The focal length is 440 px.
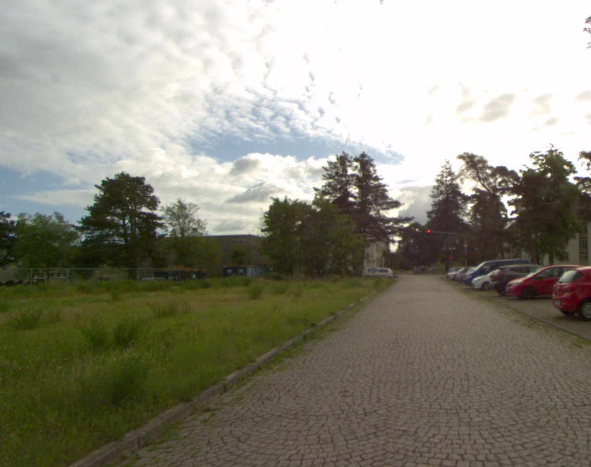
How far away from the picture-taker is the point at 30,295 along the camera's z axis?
3295 centimetres

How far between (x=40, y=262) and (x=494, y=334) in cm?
9433

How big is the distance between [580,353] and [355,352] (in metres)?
4.41

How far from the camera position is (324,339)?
11179mm

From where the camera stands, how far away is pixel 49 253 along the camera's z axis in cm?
8972

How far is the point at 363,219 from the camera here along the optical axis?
75.0 meters

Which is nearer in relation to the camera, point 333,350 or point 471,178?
point 333,350

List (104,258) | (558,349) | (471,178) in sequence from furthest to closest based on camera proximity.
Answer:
(104,258), (471,178), (558,349)

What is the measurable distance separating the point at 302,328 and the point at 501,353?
5.43m

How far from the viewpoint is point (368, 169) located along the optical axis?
72788mm

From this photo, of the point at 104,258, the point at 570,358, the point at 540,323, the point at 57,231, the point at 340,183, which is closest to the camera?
the point at 570,358

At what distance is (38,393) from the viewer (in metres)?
5.82

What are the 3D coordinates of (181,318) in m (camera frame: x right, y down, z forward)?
(-3.58, 2.94, 16.47)

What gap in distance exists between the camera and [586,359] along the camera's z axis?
683cm

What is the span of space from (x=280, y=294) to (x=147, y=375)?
2248 cm

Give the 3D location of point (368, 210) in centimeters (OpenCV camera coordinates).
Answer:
(1215, -366, 7012)

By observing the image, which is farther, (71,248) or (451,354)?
(71,248)

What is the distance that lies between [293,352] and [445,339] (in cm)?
333

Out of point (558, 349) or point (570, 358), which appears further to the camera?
point (558, 349)

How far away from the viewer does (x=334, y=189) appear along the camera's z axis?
72.7m

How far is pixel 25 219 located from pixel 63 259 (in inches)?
401

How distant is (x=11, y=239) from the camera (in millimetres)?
96375

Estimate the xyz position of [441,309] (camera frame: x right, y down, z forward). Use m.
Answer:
(5.52, 2.85, 15.84)
